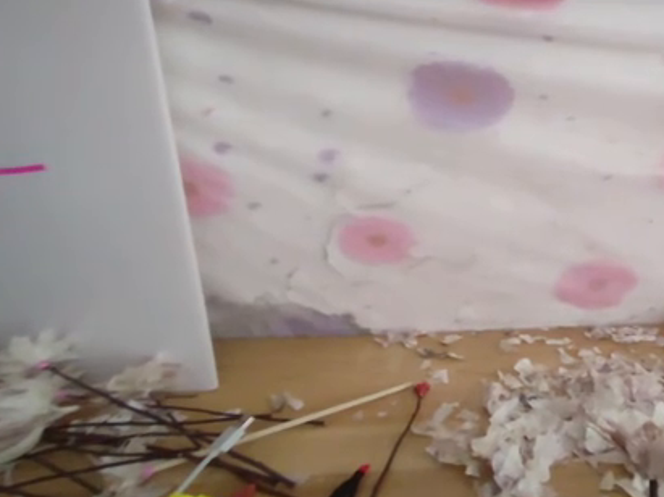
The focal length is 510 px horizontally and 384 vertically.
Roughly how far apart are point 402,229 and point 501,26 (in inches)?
10.97

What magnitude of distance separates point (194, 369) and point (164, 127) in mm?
298

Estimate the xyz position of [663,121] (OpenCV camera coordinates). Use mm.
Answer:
(292, -151, 391)

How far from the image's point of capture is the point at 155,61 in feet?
1.463

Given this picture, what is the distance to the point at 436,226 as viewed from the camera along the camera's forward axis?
1.758ft

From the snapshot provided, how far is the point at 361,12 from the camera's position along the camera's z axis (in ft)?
1.304

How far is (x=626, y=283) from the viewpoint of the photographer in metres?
0.528

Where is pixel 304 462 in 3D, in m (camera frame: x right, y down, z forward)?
(-0.011, 0.228, 0.503)

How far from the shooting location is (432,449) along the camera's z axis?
46.4 cm

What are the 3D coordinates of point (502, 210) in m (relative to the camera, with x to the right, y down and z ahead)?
(0.162, -0.046, 0.501)

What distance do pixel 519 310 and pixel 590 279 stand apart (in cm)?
9.8

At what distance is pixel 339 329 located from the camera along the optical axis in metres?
0.648

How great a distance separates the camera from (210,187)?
21.88 inches

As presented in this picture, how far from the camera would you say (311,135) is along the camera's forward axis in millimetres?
489

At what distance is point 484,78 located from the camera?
405 mm
